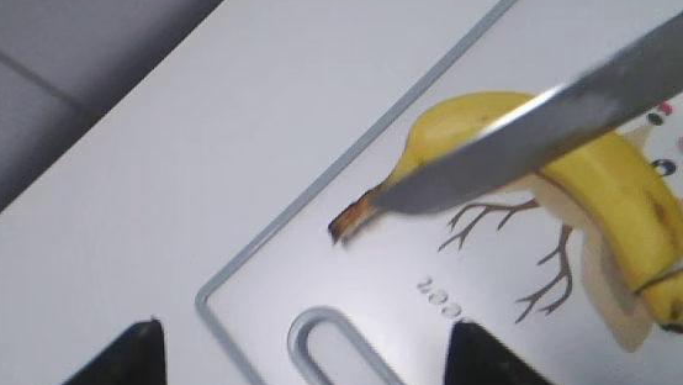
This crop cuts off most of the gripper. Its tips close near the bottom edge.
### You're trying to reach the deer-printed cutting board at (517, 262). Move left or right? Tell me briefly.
My answer: right.

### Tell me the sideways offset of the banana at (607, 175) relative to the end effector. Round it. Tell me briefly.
From here, 0.15 m to the right.

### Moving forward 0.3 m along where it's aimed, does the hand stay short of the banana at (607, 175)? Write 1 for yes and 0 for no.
0

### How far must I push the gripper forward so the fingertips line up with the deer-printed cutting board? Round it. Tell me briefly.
0.19 m in the pointing direction.

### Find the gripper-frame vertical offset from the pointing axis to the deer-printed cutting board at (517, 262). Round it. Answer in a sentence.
Shift 0.07 m down.

